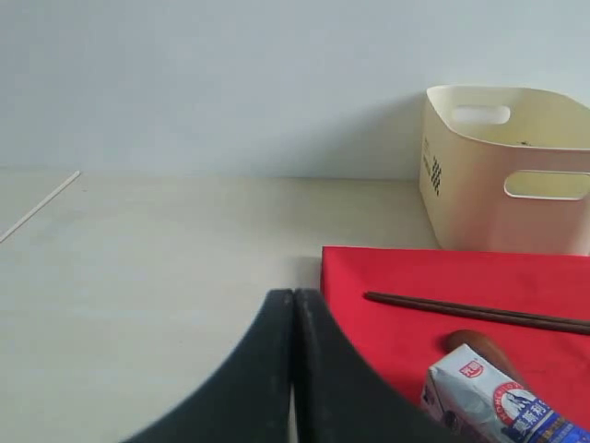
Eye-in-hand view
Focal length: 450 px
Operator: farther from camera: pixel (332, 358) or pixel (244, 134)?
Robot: pixel (244, 134)
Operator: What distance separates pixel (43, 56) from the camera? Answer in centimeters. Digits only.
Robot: 64.1
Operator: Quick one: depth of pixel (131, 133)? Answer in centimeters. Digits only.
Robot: 68.1
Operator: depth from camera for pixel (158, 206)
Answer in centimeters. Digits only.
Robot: 61.3
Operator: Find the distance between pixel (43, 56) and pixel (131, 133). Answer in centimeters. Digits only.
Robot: 15.2
